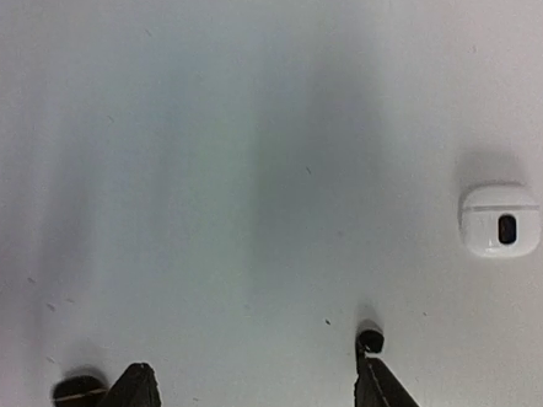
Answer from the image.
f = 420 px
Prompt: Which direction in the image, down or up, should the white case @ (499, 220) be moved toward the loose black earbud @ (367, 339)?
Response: down

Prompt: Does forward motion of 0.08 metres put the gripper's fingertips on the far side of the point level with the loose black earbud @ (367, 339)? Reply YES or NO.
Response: NO.

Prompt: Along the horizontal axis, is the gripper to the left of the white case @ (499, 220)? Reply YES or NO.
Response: YES.

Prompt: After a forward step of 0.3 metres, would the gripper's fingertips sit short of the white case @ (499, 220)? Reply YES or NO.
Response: NO.

